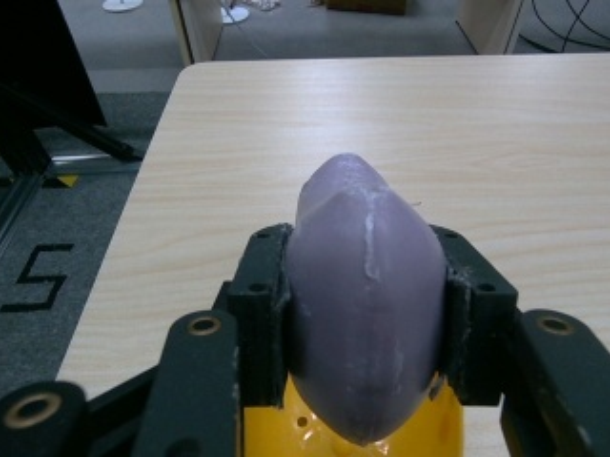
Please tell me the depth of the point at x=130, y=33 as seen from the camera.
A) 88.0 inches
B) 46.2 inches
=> A) 88.0 inches
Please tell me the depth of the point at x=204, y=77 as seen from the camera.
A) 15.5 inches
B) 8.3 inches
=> A) 15.5 inches
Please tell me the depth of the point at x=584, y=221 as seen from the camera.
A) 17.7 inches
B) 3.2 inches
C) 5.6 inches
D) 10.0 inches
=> D) 10.0 inches
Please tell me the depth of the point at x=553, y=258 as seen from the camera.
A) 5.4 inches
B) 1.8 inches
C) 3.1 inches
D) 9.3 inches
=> D) 9.3 inches
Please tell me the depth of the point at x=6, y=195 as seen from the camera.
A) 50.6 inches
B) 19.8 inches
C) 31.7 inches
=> A) 50.6 inches
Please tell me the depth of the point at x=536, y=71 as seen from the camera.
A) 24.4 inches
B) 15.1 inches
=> B) 15.1 inches
